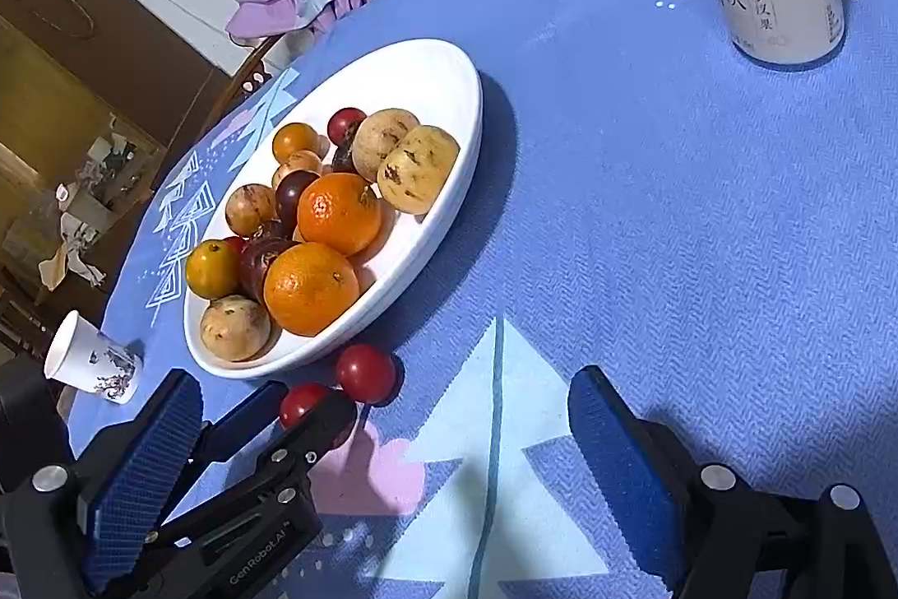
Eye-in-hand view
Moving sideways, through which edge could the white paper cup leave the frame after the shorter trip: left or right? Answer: left
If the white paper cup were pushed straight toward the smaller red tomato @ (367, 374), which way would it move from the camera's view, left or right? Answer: right
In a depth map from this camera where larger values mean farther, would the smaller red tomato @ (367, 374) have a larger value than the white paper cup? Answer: no
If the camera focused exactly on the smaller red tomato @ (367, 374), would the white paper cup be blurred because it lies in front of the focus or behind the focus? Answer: behind the focus
